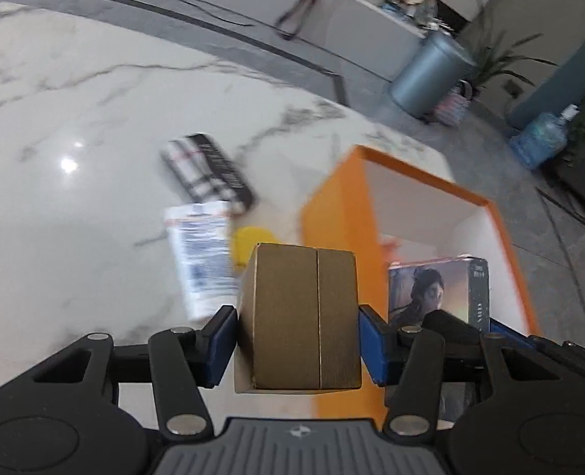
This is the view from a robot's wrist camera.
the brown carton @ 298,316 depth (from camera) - 0.5 ft
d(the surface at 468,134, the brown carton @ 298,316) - 7.2 ft
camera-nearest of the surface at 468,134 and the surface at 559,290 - the surface at 559,290
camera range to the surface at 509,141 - 7.6 ft
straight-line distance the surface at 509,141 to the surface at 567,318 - 4.5 ft
